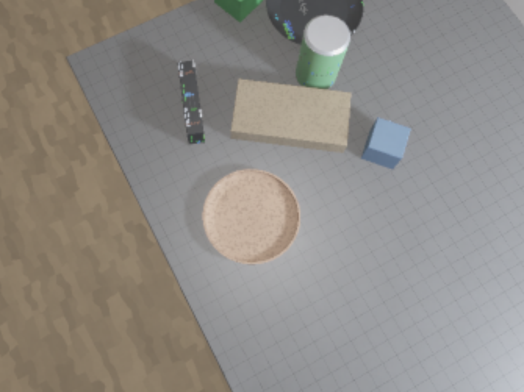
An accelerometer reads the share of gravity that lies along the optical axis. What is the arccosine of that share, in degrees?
16
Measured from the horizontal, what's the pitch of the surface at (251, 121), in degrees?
0
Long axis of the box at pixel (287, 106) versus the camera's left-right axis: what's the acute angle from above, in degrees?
7
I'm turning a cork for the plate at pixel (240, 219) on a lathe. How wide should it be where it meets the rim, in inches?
5
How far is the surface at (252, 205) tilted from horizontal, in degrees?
0
